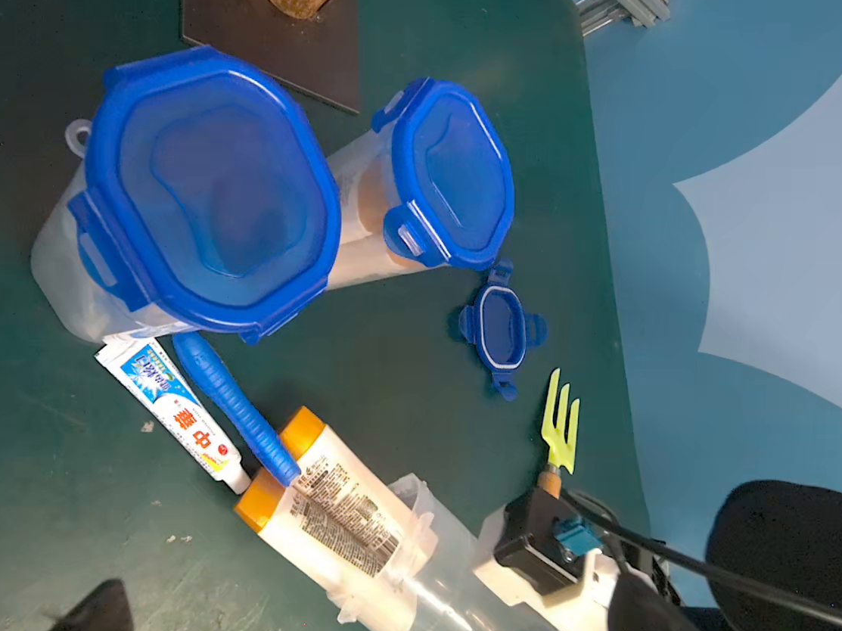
Tell me the up/down offset of the blue lid seen at column 206, row 212 relative to the end effector's line of sight in the wrist image. Tell me briefly.
0.038 m up relative to the gripper axis.
Hey, is the white-blue toothpaste tube within 0.1 m of your fingertips right now?
No
Is the blue lid seen at column 206, row 212 leftward or rightward of the gripper? Tell me briefly.
Should be left.
